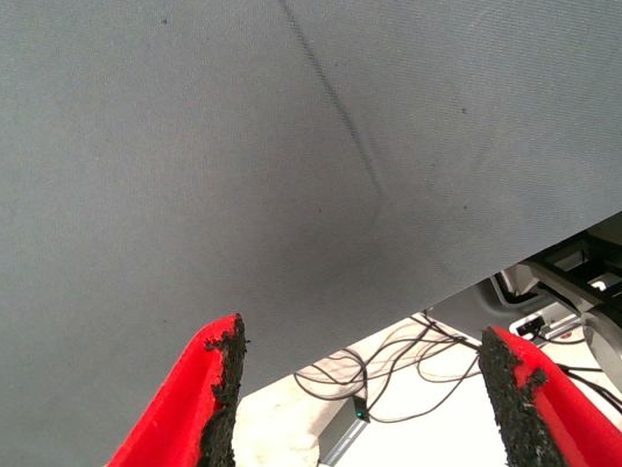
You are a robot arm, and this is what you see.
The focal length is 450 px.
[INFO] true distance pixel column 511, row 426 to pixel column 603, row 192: 18.2 cm
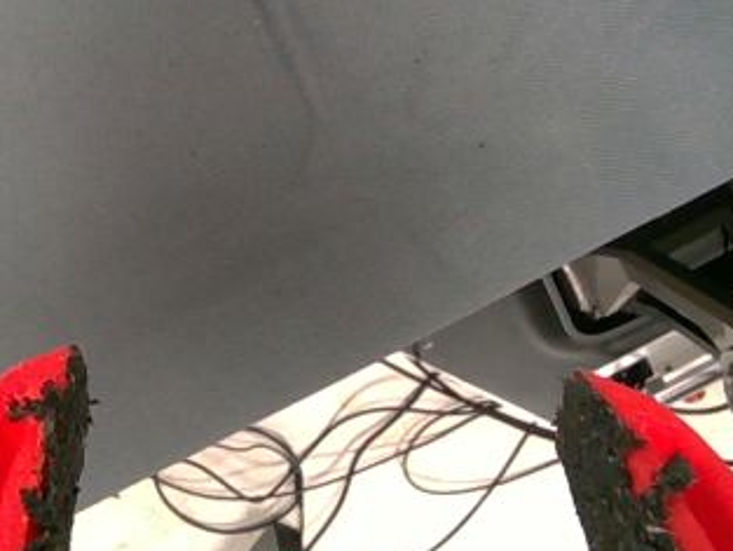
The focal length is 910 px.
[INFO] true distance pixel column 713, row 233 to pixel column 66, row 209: 68.9 cm
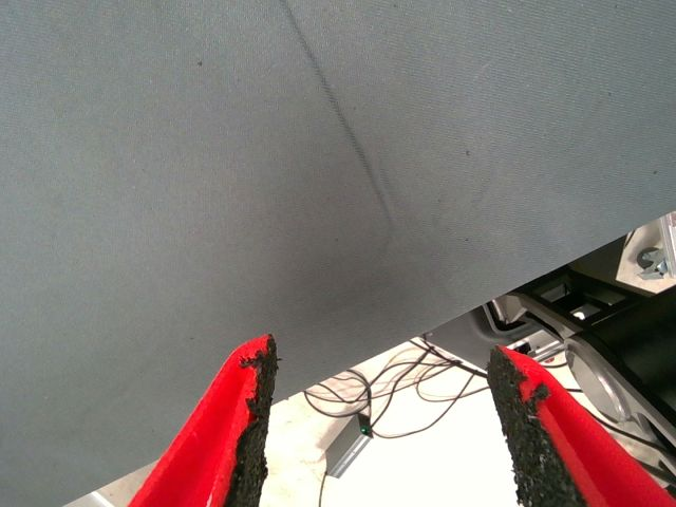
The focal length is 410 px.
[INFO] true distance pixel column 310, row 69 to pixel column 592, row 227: 17.2 cm
